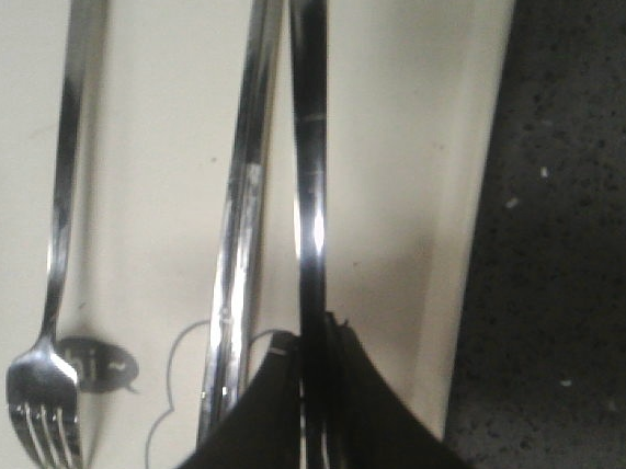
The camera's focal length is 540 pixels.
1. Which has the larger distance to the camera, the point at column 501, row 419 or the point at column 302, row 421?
The point at column 501, row 419.
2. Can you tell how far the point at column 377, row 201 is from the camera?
About 6.5 inches.
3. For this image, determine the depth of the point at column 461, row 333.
About 6.5 inches.
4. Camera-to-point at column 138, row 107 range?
About 6.8 inches.
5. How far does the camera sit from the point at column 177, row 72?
About 6.7 inches.
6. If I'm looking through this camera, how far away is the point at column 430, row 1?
About 6.2 inches.
